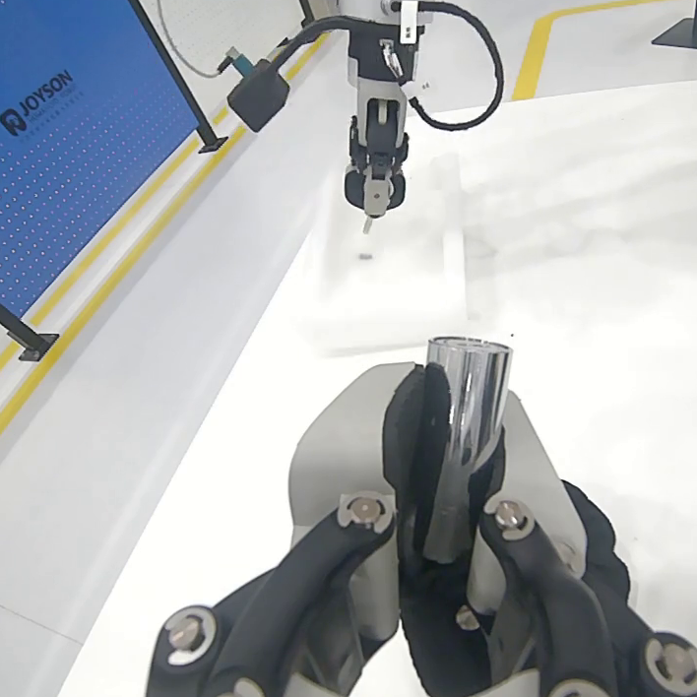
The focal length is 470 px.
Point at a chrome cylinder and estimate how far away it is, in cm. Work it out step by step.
Position in the image: (467, 374)
Edges: (445, 562), (471, 339)
Span in pixels = √((471 − 445)² + (562 − 339)²) = 225 px
True span ≈ 5.2 cm
Depth = focal length × true span ÷ span in pixels = 470 × 5.2 ÷ 225 = 10.9 cm
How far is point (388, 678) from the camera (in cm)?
29.5
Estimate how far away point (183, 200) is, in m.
2.34
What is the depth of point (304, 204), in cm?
197.2
